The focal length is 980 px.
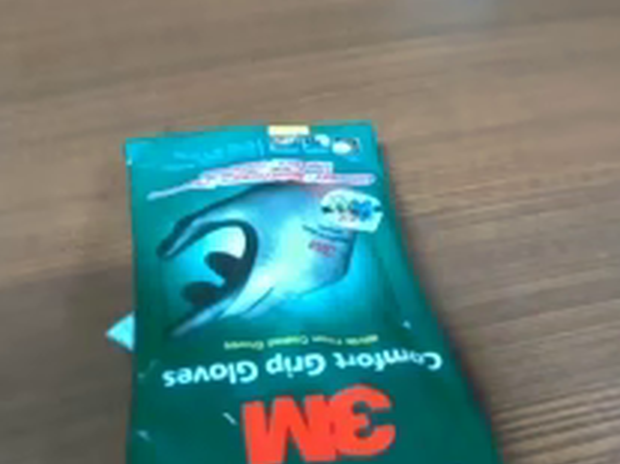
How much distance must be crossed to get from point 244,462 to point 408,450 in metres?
0.061

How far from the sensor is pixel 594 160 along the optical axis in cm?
55.8

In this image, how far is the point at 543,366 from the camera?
458 millimetres

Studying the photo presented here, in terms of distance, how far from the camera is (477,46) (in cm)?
62.8

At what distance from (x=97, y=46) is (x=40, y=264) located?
0.598 feet

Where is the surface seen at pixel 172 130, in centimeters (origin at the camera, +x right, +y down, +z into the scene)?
(-7.9, -6.0, 56.5)

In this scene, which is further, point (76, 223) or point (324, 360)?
point (76, 223)

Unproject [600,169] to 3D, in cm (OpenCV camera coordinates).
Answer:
(16.7, -3.6, 55.2)

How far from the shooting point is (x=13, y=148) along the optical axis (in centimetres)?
55.1

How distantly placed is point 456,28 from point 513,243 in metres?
0.194

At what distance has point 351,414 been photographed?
379mm

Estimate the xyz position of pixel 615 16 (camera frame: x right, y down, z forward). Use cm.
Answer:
(21.3, -15.0, 65.8)

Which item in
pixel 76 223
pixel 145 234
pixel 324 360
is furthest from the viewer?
pixel 76 223

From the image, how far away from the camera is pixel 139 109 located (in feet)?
1.891

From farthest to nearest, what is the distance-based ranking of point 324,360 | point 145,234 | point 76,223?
1. point 76,223
2. point 145,234
3. point 324,360

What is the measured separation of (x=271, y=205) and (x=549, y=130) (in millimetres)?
196

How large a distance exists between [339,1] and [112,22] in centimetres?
15.4

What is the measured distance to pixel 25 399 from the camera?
441 millimetres

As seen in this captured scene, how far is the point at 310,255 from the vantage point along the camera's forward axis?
447 millimetres

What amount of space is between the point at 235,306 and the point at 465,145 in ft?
0.675

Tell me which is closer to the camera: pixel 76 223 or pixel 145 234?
pixel 145 234

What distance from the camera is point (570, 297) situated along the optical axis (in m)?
0.487

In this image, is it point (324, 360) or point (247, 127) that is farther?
point (247, 127)
